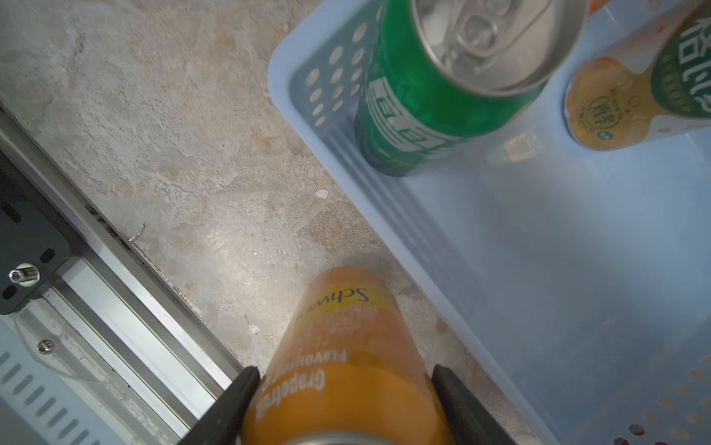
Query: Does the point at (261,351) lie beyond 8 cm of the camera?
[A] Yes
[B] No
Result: [A] Yes
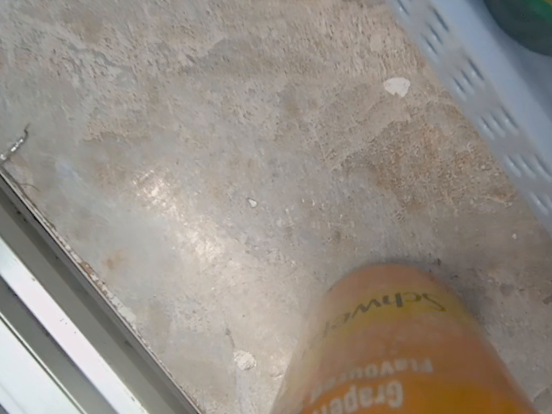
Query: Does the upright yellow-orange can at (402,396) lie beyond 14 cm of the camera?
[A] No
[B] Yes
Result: [A] No
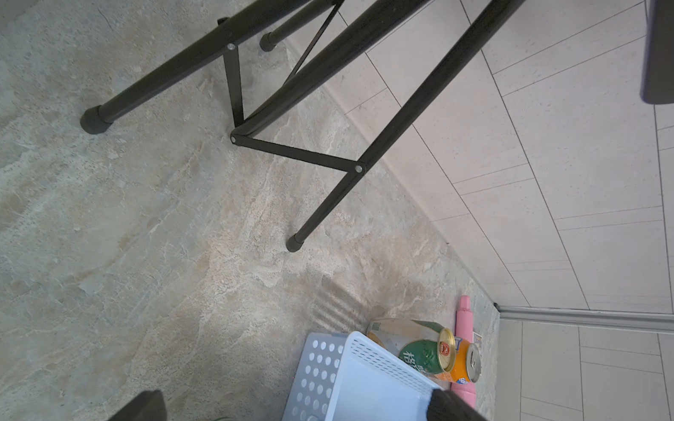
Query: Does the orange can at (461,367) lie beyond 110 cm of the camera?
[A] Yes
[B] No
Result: [B] No
